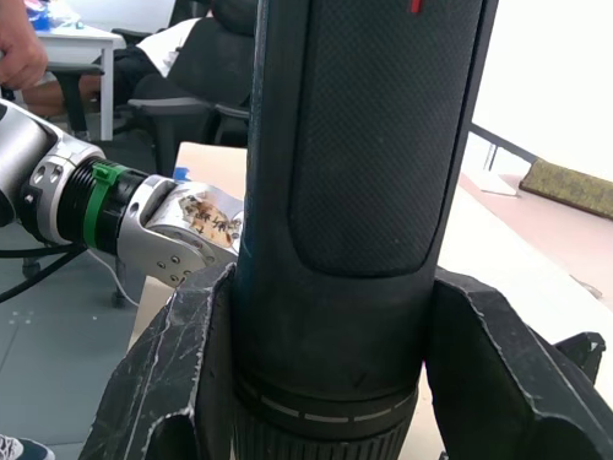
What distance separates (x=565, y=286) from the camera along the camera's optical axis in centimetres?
44.2

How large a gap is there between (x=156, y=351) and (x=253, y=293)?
0.019m

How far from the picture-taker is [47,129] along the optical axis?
28.9 cm

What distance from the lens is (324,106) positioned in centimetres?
6.4

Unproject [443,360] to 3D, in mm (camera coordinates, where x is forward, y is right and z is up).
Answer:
(82, 23, -22)

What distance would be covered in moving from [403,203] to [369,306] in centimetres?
1.7

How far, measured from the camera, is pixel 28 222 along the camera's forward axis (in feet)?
0.912

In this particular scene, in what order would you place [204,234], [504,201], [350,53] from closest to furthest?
[350,53] → [204,234] → [504,201]

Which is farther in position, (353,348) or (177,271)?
(177,271)

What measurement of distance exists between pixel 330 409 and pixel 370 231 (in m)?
0.033

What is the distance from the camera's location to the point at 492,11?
0.065m

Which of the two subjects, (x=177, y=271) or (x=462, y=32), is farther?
(x=177, y=271)

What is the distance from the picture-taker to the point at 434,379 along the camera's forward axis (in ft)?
0.280

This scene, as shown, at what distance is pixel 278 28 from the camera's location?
0.063 meters

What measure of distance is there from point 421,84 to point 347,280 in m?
0.030

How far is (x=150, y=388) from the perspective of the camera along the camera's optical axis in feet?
0.198

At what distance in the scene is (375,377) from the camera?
8.1 centimetres

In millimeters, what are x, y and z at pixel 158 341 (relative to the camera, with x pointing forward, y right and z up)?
(66, -20, -16)

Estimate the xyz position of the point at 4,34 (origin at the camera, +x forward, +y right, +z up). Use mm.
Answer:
(549, -352, 227)

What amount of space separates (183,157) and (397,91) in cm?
58.6

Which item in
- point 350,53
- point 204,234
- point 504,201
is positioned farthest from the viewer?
point 504,201

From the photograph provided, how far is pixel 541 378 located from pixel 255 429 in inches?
1.97
